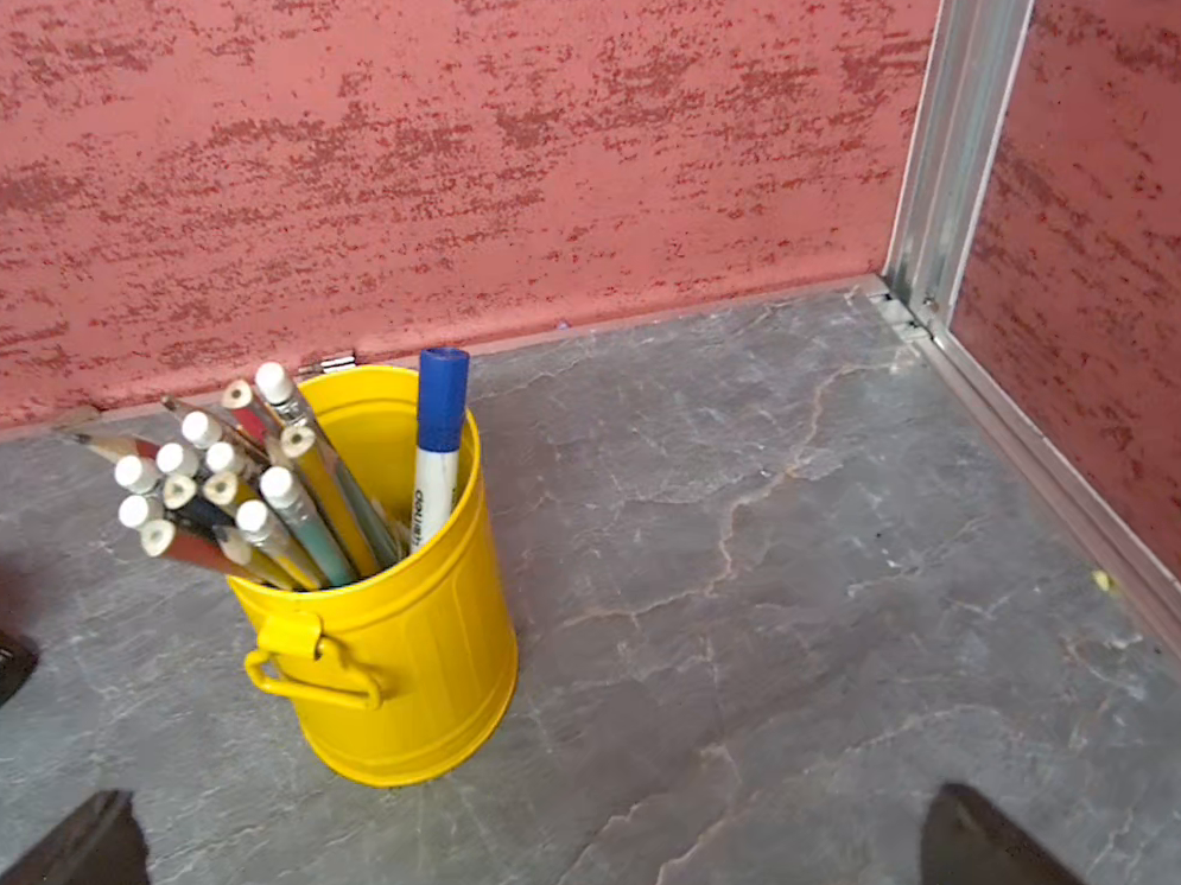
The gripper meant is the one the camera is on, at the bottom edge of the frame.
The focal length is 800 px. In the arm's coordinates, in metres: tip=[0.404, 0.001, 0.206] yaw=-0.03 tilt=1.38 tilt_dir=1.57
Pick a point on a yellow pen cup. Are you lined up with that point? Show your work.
Yellow pen cup: at (383, 648)
Spot straight below the gripper: below the picture
Error right in the picture ≈ -0.058 m
Error up in the picture ≈ 0.102 m
Picture right, in the arm's axes = (cos(yaw), sin(yaw)) = (cos(-0.03), sin(-0.03)) = (1.000, -0.030)
Picture up, in the arm's axes = (-sin(yaw), cos(yaw)) = (0.030, 1.000)
Move = error right * picture right + error up * picture up = -0.058 * (1.000, -0.030) + 0.102 * (0.030, 1.000) = (-0.055, 0.104) m
New position = tip + move = (0.404, 0.001) + (-0.055, 0.104) = (0.349, 0.105) m
Distance to move = sqrt((-0.055)^2 + 0.104^2) = 0.118 m
Lined up (within 0.02 m)? 0.118 >= 0.02, so no
